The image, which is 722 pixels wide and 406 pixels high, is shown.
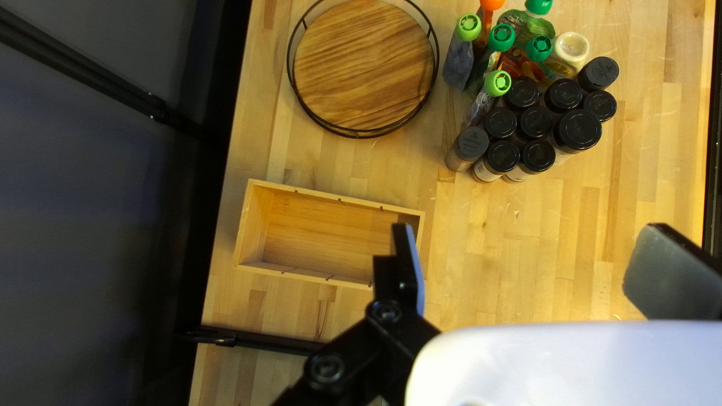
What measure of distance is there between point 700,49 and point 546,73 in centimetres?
31.6

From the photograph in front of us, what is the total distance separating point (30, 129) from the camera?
48.6 cm

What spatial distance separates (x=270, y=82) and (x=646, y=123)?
24.23 inches

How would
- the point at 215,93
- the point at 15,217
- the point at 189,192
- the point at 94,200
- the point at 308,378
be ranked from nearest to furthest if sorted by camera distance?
the point at 308,378, the point at 15,217, the point at 94,200, the point at 189,192, the point at 215,93

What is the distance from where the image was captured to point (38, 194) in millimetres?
501

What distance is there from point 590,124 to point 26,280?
74.3cm

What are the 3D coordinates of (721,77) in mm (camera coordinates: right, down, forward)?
(573, -210, 623)

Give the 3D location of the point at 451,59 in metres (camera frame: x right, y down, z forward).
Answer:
(0.139, -0.226, 0.591)

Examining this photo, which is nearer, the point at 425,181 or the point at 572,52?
the point at 572,52

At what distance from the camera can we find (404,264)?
4.71 inches

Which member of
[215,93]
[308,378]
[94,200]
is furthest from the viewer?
[215,93]

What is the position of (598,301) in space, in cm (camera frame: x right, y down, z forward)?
(36.9, 14.1, 60.7)

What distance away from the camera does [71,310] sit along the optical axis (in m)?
0.56

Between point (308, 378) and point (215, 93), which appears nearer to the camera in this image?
point (308, 378)

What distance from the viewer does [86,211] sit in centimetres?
57.9

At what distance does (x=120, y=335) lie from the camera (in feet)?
2.18

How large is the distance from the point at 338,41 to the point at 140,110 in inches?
14.10

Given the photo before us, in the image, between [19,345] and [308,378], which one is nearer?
[308,378]

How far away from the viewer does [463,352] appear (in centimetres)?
7.6

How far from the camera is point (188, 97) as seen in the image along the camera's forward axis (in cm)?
82.5

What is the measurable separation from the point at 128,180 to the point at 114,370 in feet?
1.04

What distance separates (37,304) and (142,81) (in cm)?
39.2

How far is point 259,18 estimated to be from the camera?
0.69m
